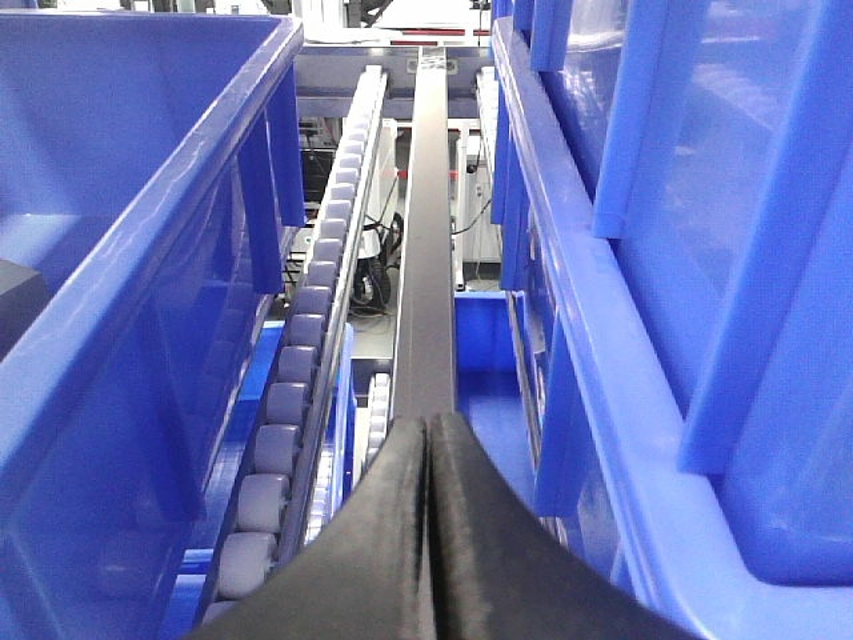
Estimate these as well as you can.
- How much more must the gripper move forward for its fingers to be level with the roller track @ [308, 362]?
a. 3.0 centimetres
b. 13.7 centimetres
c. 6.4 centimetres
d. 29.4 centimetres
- d
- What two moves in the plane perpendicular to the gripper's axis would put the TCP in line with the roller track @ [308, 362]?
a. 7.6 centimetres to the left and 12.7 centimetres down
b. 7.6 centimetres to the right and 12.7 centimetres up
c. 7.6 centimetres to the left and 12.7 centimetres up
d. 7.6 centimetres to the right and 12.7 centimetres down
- a
